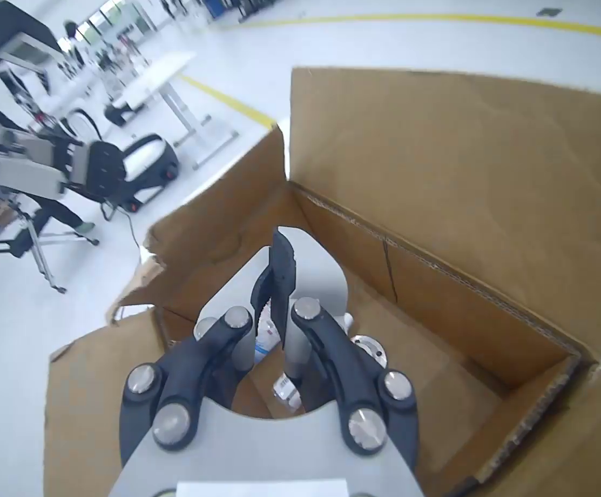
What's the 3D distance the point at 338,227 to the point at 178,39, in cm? About 610.7 centimetres.
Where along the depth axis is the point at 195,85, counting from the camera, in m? The depth is 3.066 metres.
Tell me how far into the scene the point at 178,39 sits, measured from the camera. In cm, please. 443.8 centimetres from the camera.
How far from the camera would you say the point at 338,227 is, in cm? Somewhere near 30.0 centimetres.
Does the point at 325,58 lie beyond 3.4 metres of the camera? no
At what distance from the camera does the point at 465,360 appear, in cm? It's roughly 28.6 centimetres from the lens.
